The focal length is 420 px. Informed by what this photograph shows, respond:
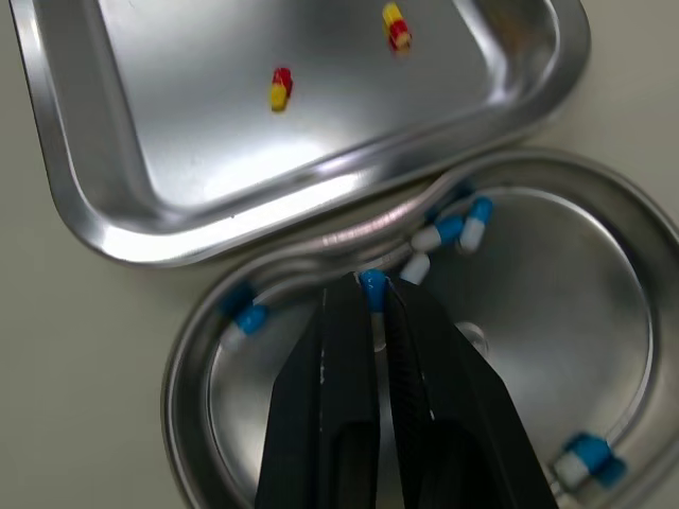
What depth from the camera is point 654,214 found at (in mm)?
134

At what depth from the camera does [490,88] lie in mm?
177

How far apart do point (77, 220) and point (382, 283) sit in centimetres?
11.2

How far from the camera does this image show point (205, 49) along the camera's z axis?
7.53 inches

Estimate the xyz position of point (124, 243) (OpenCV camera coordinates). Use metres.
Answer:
(-0.074, -0.005, 0.142)

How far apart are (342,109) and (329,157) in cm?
2.4

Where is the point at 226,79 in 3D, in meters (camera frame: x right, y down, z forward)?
(-0.052, -0.081, 0.186)

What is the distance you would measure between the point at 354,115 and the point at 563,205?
9.2 cm

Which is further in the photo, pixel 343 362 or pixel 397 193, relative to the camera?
pixel 397 193

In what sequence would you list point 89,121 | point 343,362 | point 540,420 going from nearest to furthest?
1. point 343,362
2. point 540,420
3. point 89,121

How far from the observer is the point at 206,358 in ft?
0.47

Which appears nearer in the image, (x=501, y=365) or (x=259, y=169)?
(x=501, y=365)

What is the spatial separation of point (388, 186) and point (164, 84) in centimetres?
12.0

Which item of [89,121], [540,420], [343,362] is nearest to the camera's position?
[343,362]

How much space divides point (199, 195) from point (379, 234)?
3.18 inches

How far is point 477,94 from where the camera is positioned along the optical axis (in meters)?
0.18

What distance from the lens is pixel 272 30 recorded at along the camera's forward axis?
0.631 ft

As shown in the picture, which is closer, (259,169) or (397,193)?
(397,193)

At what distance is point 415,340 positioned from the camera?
74mm

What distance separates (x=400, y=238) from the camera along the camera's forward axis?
0.15 meters

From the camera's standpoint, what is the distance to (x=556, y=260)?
0.15 m

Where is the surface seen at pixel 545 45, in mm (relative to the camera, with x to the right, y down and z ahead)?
(79, -82, 158)

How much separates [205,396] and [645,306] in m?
0.16
